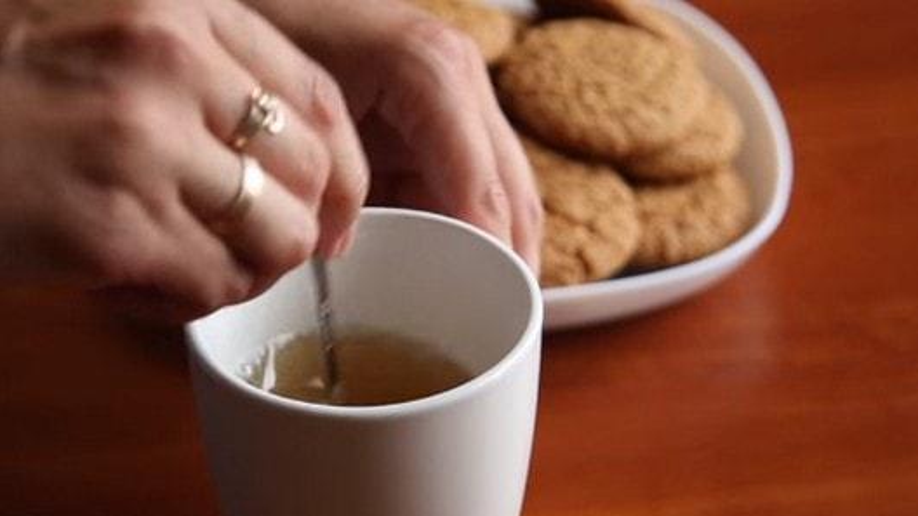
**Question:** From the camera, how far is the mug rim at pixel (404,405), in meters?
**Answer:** 0.563 m

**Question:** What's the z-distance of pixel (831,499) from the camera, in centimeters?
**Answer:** 66.6 cm

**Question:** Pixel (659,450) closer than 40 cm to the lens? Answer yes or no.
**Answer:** No

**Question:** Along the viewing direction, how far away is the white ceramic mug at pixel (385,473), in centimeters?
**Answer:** 57.2 cm

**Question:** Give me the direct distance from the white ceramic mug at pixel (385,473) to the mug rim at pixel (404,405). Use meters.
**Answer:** 0.019 m

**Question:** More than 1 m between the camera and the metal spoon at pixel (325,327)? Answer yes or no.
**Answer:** No

